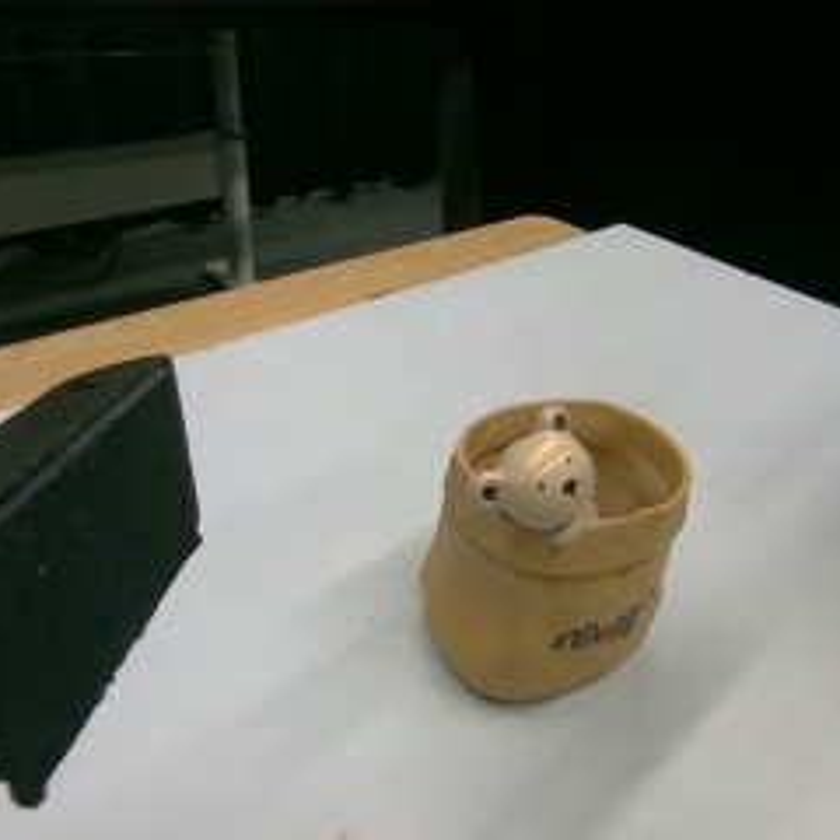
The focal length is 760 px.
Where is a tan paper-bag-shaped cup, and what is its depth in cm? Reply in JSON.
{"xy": [540, 603], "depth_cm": 23.0}
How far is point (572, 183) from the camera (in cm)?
137.9
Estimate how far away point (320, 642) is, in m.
0.270
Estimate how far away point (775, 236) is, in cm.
105.1
